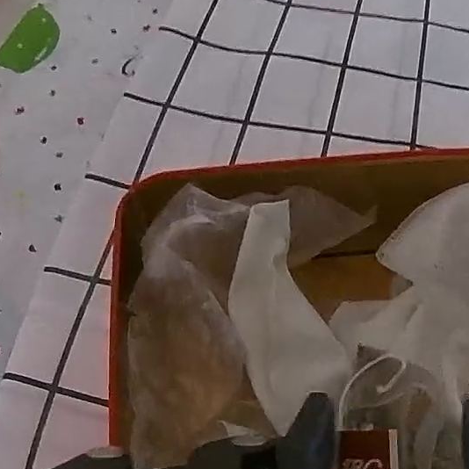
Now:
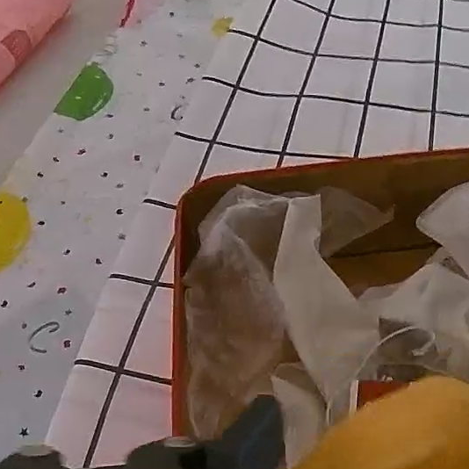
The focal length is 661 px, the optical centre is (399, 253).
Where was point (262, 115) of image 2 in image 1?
[224, 74]
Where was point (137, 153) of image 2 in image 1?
[81, 115]
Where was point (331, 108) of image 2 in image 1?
[304, 70]
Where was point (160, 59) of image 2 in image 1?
[114, 1]
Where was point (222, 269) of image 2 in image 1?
[168, 298]
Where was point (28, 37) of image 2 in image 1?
out of view
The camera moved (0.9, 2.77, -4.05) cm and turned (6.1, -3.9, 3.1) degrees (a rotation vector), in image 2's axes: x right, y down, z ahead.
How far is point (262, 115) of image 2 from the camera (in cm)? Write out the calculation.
Match in image 1: (224, 74)
Lens distortion: too large to triangulate
Estimated depth: about 35.7 cm
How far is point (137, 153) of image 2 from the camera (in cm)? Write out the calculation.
Match in image 1: (81, 115)
Lens distortion: too large to triangulate
Estimated depth: about 33.8 cm
